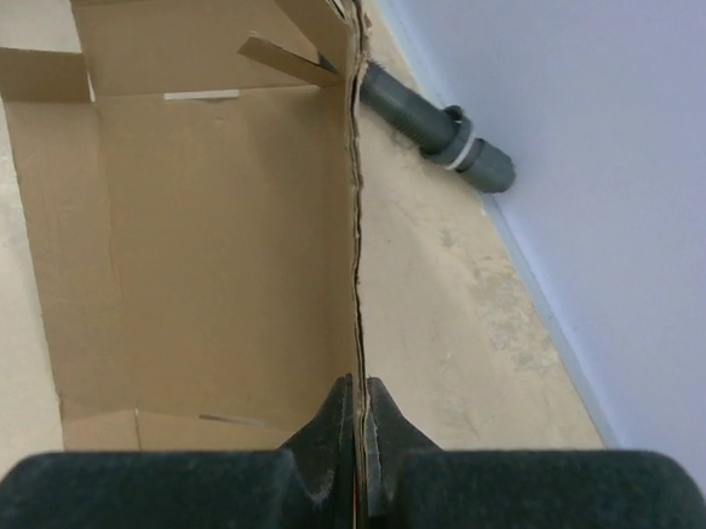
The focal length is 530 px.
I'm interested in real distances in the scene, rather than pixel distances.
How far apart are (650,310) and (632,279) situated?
1.61 inches

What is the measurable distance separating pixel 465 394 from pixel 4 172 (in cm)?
50.3

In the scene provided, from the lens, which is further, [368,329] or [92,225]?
[368,329]

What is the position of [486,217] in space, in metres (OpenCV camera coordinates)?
(0.167, -0.059, 0.654)

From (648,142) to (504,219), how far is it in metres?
0.20

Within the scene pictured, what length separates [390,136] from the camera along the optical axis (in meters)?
0.62

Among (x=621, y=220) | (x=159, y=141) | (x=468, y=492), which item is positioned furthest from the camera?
(x=621, y=220)

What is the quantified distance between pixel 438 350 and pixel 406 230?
141 millimetres

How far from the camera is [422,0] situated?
2.087ft

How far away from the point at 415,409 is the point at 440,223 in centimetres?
21.7

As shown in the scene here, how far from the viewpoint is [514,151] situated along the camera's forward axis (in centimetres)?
62.9

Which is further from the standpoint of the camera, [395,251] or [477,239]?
[477,239]

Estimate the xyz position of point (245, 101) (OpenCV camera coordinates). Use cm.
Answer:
(-7.1, -10.7, 35.0)

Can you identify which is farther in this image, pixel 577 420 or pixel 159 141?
pixel 577 420

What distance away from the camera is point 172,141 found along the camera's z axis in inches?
14.36

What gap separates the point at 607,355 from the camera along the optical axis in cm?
65.0

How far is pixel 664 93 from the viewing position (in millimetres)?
468

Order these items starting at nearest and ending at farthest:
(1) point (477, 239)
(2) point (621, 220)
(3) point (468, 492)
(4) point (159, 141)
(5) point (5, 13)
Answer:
(3) point (468, 492)
(4) point (159, 141)
(5) point (5, 13)
(2) point (621, 220)
(1) point (477, 239)

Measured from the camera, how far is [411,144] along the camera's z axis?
0.63 meters

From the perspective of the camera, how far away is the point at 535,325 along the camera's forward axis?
656mm

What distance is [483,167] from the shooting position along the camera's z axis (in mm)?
606

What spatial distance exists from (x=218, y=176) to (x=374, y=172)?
26.5 centimetres

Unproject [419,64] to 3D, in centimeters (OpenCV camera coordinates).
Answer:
(8.4, -25.2, 66.5)
